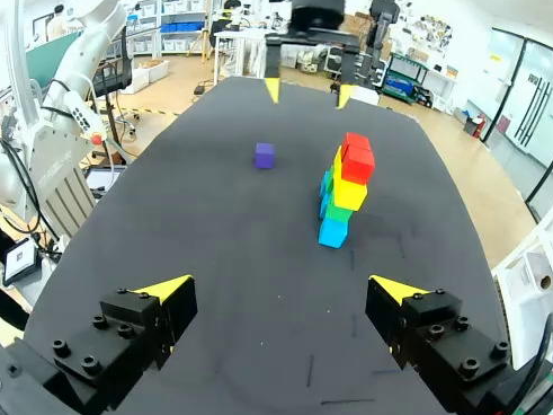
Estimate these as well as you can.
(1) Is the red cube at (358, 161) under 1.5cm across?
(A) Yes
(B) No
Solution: (B)
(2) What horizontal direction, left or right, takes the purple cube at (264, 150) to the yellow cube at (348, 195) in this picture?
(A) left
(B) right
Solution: (B)
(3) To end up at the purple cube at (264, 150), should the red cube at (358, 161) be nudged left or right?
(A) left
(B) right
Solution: (A)
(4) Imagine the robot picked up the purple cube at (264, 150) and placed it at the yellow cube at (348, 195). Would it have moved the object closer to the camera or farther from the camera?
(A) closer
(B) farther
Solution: (A)
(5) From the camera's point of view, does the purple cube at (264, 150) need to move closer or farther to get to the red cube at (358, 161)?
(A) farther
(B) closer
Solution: (B)
